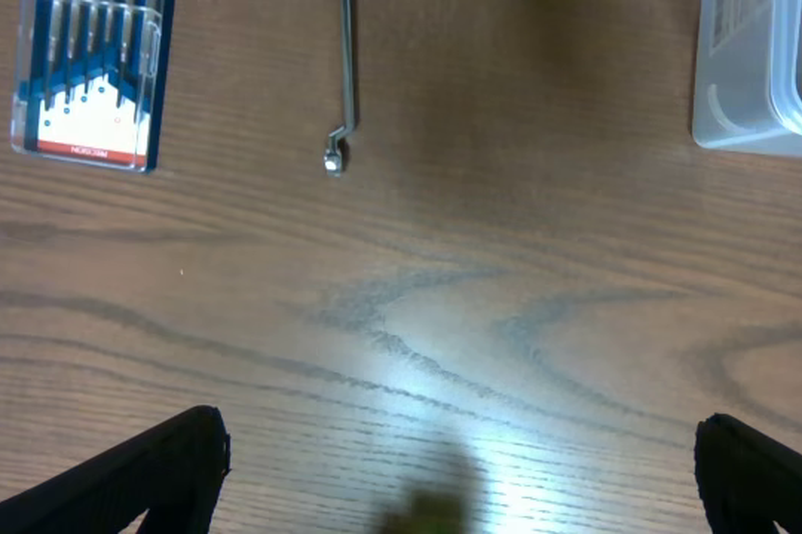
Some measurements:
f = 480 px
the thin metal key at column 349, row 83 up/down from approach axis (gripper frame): 4.7 cm up
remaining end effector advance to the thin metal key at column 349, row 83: 21.1 cm
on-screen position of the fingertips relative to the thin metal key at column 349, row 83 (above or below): below
